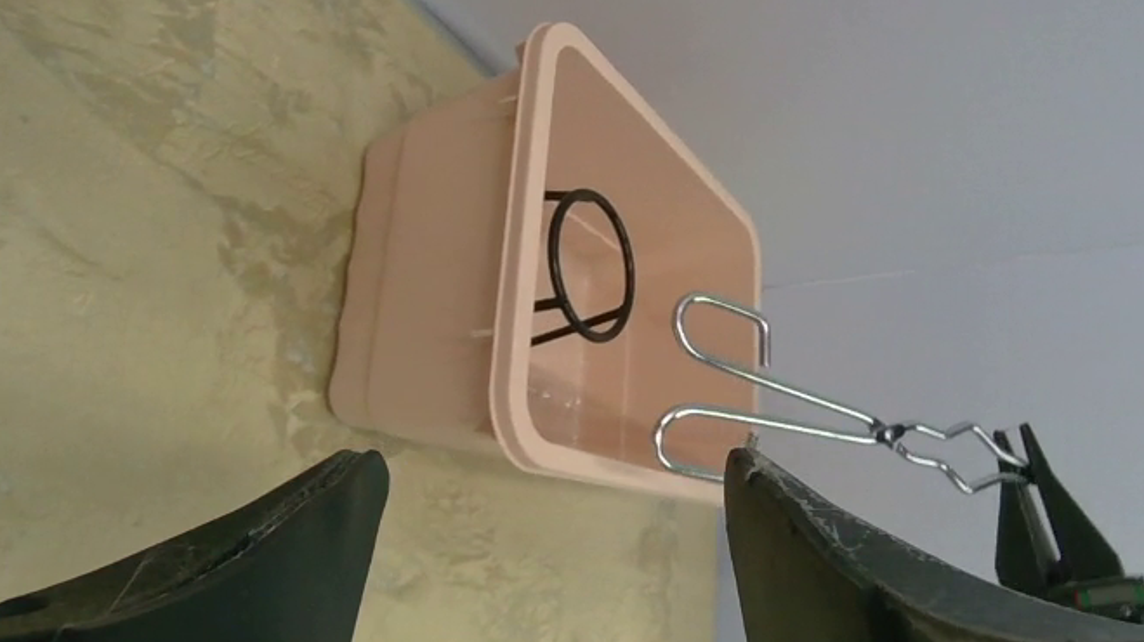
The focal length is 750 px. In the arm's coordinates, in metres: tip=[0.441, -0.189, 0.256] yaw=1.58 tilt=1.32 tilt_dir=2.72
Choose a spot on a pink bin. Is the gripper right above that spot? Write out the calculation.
Pink bin: at (447, 380)
Spot straight below the gripper: (7, 489)
Error right in the image ~ 0.117 m
Error up in the image ~ 0.050 m
Image right, in the arm's axes = (cos(yaw), sin(yaw)) = (cos(1.58), sin(1.58)) = (-0.009, 1.000)
Image up, in the arm's axes = (-sin(yaw), cos(yaw)) = (-1.000, -0.009)
Move = error right * image right + error up * image up = 0.117 * (-0.009, 1.000) + 0.050 * (-1.000, -0.009) = (-0.051, 0.117) m
New position = tip + move = (0.441, -0.189) + (-0.051, 0.117) = (0.390, -0.072) m
Length of the move = sqrt((-0.051)**2 + 0.117**2) = 0.128 m
Lined up (within 0.02 m)? 0.128 >= 0.02, so no
